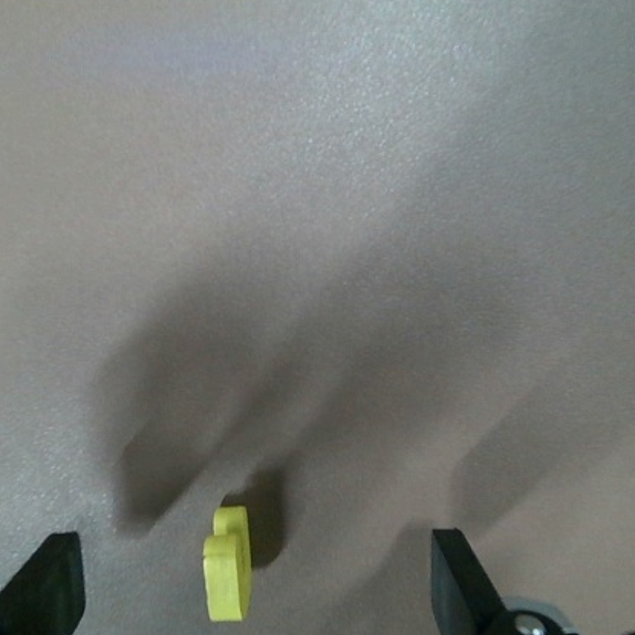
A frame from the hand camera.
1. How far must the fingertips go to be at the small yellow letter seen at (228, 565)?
approximately 2.3 centimetres
